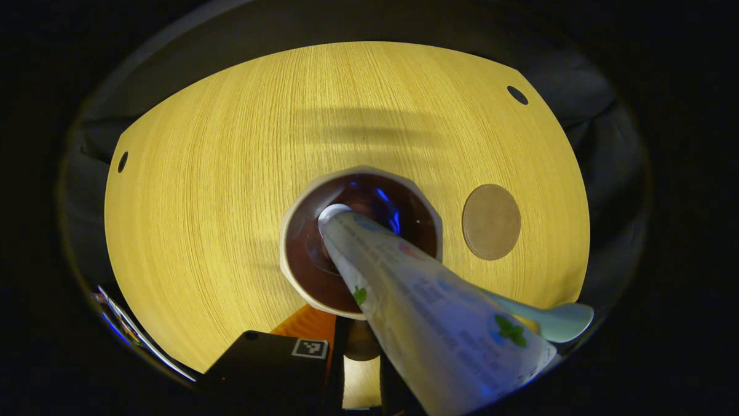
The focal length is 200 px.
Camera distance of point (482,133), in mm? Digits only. 283
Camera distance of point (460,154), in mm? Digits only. 269
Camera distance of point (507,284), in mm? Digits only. 261
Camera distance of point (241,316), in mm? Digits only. 194
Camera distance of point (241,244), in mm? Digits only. 209
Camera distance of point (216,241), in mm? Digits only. 203
